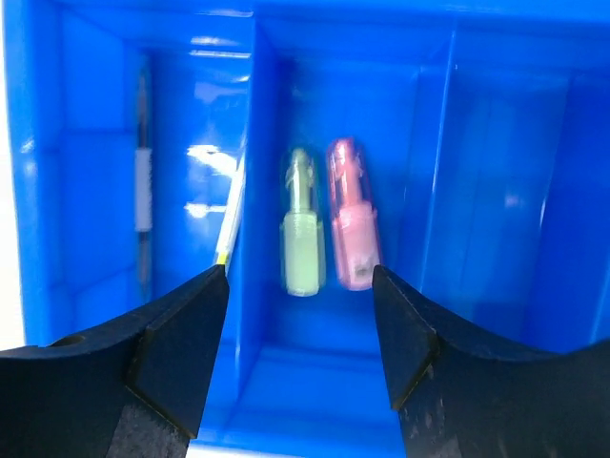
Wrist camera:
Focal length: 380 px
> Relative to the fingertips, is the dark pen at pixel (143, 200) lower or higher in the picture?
higher
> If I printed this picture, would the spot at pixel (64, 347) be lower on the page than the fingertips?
yes
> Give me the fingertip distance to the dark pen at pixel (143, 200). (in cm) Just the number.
12.7
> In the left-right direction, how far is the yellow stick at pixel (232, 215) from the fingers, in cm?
4.4 to the left
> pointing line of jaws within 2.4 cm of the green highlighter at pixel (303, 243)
no
